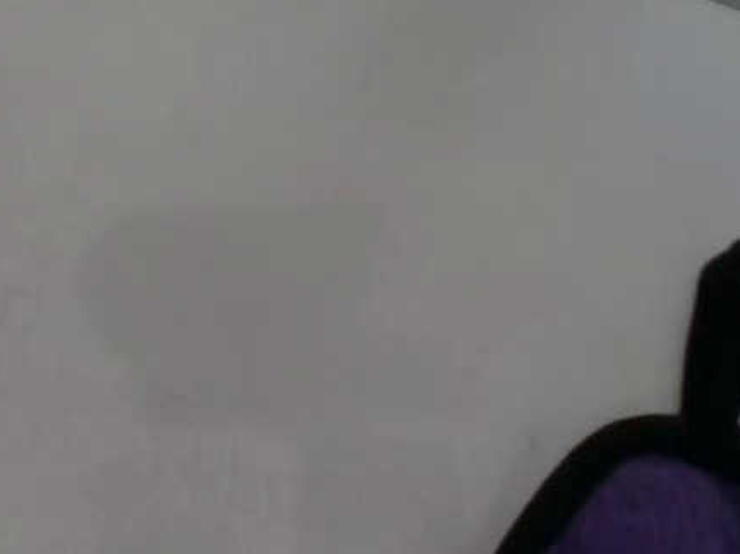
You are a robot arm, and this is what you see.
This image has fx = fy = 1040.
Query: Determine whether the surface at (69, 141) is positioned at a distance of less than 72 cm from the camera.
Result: Yes
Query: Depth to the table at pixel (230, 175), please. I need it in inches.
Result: 11.4 in
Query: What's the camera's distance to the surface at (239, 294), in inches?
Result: 10.6 in
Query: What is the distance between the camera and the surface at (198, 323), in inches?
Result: 10.5 in
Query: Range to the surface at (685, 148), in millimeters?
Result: 299 mm
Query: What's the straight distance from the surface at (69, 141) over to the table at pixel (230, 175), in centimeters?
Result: 4.6 cm
